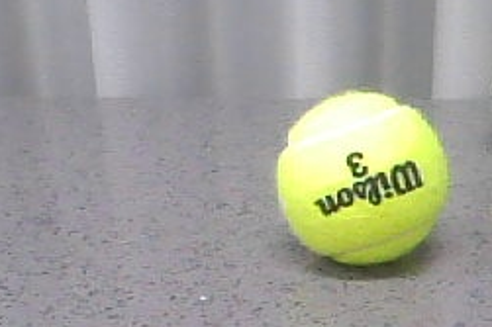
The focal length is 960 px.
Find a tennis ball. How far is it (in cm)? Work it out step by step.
Pixel: (361, 167)
Opposite edges: (322, 255), (399, 103)
Size in the image = sqrt((399 - 322)^2 + (255 - 103)^2) = 170 px
Physical size ≈ 6.6 cm
Distance = focal length * physical size / size in the image = 960 * 6.6 / 170 = 37.3 cm
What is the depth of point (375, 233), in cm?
36.7
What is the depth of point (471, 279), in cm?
37.9
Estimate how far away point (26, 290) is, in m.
0.377
